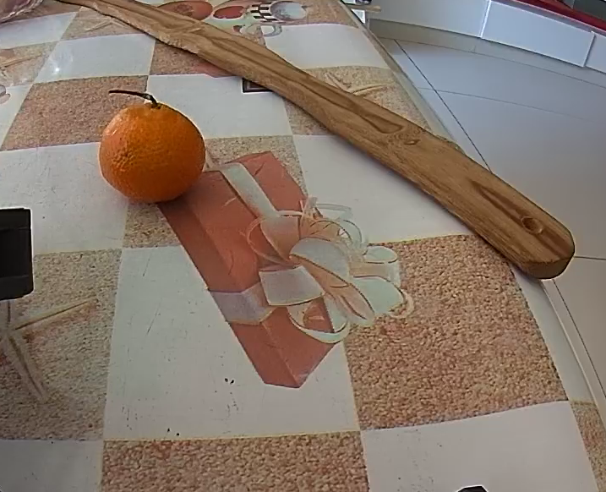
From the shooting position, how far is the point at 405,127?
0.21 m

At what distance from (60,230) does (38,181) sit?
34mm

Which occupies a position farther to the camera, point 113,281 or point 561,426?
point 113,281

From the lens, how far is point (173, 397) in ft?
0.40

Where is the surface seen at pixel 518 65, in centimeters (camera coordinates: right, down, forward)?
(88.8, -75.8, 192.6)

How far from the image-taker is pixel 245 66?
243mm

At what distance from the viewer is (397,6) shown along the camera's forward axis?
1750 millimetres

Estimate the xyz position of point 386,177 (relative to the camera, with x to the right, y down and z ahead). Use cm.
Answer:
(3.2, -2.6, 19.8)

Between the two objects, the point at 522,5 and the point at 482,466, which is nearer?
the point at 482,466

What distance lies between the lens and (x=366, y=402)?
0.421 feet

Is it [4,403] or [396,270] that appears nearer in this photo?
[4,403]

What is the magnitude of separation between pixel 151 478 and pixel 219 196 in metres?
0.10

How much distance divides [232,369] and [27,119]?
16.4cm

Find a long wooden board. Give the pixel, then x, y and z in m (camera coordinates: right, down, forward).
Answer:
(303, 101), at (0.002, -0.064, 0.224)

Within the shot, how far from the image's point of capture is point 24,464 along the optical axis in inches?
4.07

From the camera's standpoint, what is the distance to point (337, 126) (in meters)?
0.21

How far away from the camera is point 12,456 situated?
104 millimetres

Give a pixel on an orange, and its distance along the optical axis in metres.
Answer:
(151, 153), 0.158 metres
